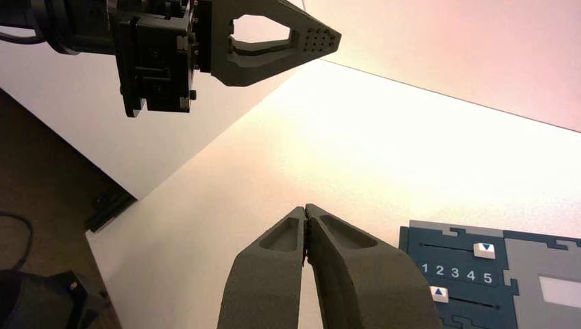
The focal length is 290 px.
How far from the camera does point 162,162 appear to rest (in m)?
0.65

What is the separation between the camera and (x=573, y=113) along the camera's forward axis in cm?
45.3

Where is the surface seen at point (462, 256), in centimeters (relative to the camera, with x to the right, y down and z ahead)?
(19.2, 10.4, 32.2)

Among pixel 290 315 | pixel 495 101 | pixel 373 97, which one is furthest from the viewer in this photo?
pixel 373 97

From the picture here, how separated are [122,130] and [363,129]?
480 mm

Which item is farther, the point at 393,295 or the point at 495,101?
the point at 495,101

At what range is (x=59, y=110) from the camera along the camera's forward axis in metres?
0.48

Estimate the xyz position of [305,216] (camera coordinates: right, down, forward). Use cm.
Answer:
(0.7, 2.2, 12.3)

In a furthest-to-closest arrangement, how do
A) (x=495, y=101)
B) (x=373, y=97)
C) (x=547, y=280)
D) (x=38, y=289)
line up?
(x=373, y=97) → (x=495, y=101) → (x=38, y=289) → (x=547, y=280)

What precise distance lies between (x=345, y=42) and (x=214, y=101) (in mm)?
344

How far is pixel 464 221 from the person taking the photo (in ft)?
1.41

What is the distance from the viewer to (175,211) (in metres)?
0.61

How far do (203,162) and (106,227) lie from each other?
250 millimetres

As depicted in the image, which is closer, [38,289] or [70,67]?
[38,289]

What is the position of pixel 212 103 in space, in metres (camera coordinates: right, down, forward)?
(-0.178, -0.137, 0.673)

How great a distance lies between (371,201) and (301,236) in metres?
0.42

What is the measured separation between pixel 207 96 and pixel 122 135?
19.1 cm

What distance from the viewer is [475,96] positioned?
551mm

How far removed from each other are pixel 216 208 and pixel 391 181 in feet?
1.10

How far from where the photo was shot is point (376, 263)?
0.08 m

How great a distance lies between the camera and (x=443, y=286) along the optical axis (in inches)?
12.10

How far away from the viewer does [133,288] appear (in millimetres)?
514
